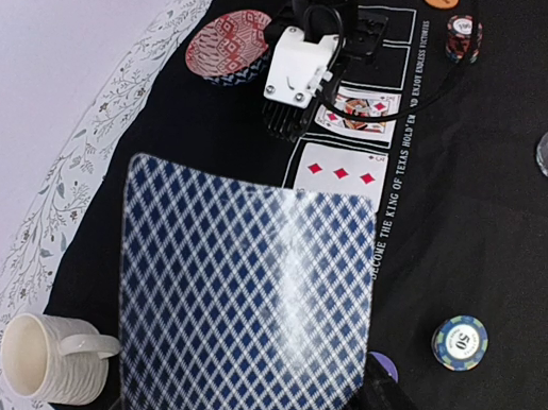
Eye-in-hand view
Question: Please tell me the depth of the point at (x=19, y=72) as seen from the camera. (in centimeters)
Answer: Approximately 40.7cm.

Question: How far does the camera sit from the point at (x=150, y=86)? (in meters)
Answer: Approximately 0.501m.

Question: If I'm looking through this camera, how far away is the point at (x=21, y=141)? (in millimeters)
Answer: Approximately 445mm.

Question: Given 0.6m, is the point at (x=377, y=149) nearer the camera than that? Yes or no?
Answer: Yes.

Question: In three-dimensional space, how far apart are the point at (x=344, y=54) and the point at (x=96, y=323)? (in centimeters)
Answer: Approximately 37.6cm.

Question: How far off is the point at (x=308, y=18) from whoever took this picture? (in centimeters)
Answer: Approximately 26.3cm.

